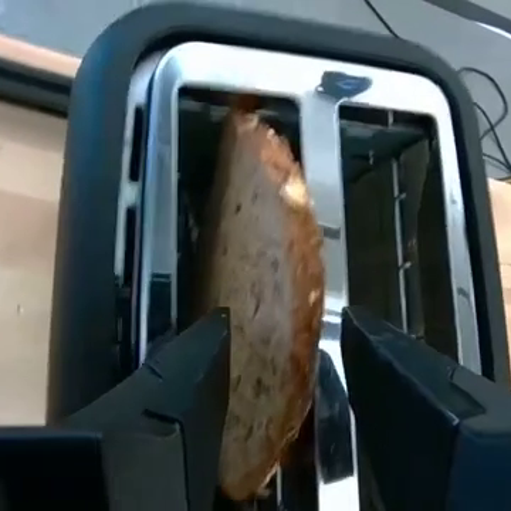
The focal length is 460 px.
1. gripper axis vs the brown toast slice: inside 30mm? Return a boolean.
True
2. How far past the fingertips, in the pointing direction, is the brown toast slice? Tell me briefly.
Close to 13mm.
